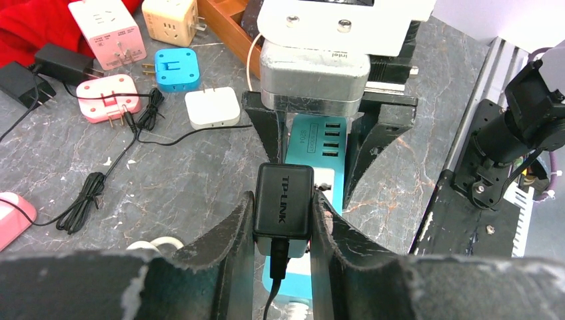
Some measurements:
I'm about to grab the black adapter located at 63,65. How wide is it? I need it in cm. 3.9 cm
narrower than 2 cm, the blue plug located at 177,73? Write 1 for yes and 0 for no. 0
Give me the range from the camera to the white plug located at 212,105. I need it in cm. 37.1 cm
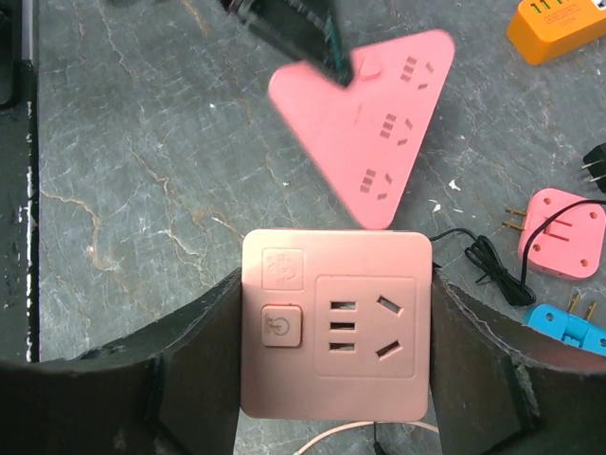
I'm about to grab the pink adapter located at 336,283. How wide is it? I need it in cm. 5.6 cm
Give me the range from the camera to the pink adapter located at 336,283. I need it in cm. 12.5 cm
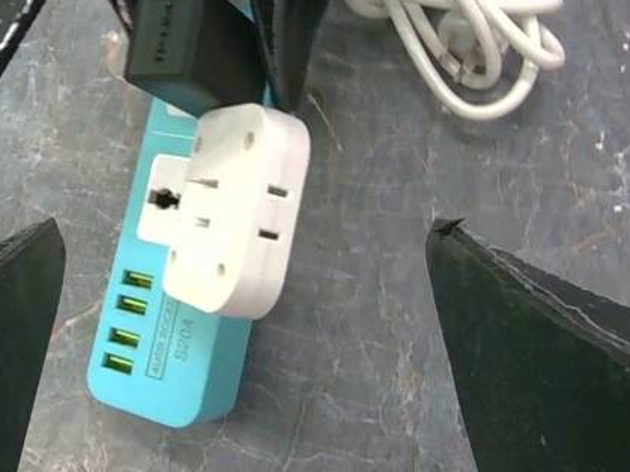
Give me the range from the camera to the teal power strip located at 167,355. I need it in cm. 23.4 cm
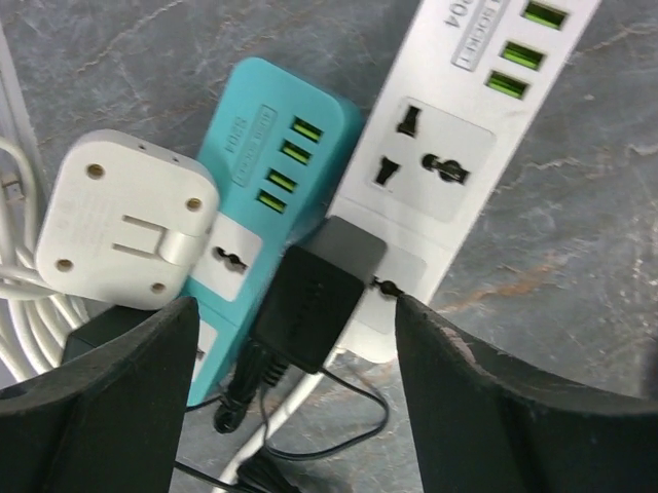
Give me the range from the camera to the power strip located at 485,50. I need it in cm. 14.1 cm
